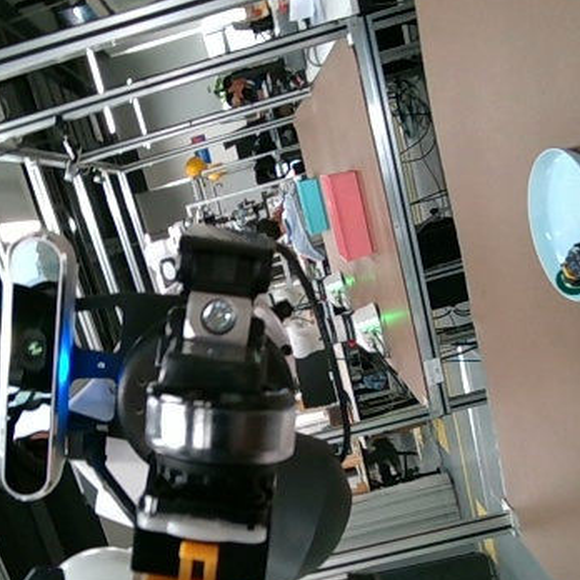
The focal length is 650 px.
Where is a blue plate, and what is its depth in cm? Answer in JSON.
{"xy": [570, 207], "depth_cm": 76.5}
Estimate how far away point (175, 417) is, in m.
0.264
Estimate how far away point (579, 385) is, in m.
0.884
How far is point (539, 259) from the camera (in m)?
0.911
